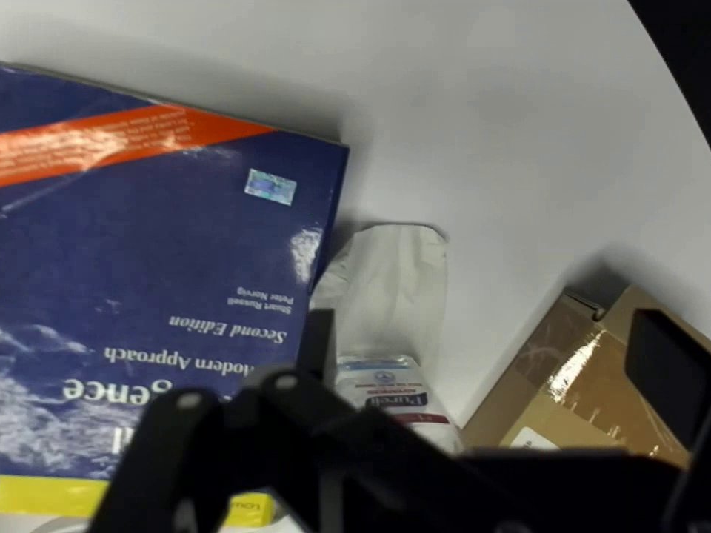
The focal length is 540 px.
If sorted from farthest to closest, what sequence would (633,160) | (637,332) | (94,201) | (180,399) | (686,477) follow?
(633,160) > (94,201) > (637,332) > (180,399) > (686,477)

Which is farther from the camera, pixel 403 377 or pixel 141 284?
pixel 403 377

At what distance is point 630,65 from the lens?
0.353m

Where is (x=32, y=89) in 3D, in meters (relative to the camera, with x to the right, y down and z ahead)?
(-0.154, -0.084, 0.267)

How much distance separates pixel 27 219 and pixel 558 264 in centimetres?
32.8

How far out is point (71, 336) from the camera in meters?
0.298

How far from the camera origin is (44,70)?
0.305 meters

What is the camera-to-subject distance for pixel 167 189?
0.288 meters

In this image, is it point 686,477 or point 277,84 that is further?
point 277,84

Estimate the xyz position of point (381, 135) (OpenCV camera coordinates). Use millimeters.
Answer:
(16, -82, 341)

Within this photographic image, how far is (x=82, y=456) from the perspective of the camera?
0.314 metres

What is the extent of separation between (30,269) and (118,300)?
0.044 metres

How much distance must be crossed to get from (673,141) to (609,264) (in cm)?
9.6

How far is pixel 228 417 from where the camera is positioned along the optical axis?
4.44 inches

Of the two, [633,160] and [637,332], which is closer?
[637,332]

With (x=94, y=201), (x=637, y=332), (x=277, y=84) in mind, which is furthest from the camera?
(x=277, y=84)

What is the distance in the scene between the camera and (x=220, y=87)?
320 mm

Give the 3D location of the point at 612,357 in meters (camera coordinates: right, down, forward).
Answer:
(0.169, 0.060, 0.350)

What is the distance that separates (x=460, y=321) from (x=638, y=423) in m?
0.137

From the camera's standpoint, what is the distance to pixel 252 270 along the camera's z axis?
30.6cm

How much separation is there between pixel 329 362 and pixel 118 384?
0.709 ft

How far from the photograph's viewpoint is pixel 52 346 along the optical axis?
29.7 cm

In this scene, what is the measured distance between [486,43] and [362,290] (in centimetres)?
17.5
